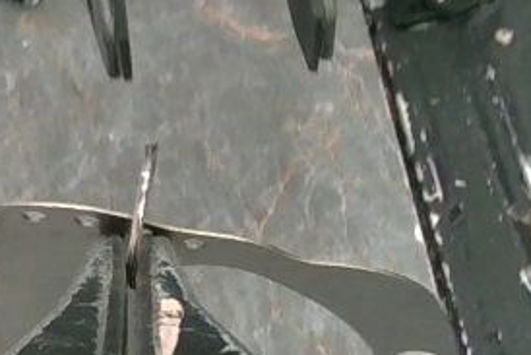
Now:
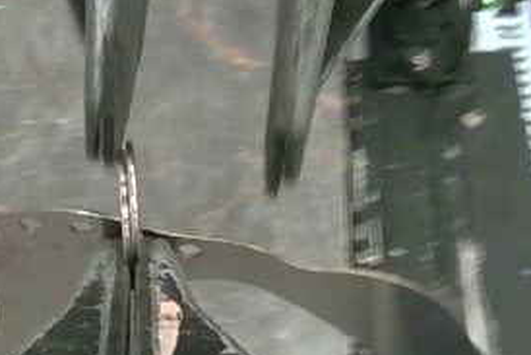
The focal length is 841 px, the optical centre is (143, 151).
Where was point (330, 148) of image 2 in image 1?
[372, 97]
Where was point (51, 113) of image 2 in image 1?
[99, 130]
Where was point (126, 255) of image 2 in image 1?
on the gripper
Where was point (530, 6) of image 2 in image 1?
out of view
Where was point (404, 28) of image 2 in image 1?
out of view
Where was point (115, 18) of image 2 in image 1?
moved
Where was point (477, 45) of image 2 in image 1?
out of view
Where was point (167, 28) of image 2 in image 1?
[188, 22]
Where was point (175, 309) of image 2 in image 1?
on the gripper
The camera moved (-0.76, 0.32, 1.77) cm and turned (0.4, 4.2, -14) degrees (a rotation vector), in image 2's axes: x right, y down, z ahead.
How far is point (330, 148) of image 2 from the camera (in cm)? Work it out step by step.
In image 1: (372, 97)
Lens distortion: small
Without the rotation = (372, 97) rotated by (-0.4, -4.2, 14) degrees = (313, 152)
Parallax in x = 313 - 330 = -17 px
Pixels from centre = 313 - 143 = 170 px
Depth = (focal length * move right - pixels from centre * move ahead) / parallax = (841 * (-0.76) - 170 * 1.77) / (-17) = (-639.16 - 300.9) / (-17) = -940.06 / (-17) = 55.3 cm
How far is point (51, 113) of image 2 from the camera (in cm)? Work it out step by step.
In image 1: (99, 130)
Lens distortion: small
Without the rotation = (99, 130) rotated by (-0.4, -4.2, 14) degrees = (43, 118)
Parallax in x = 43 - 51 = -8 px, too small to triangulate
Depth by eye ≈ 59.5 cm
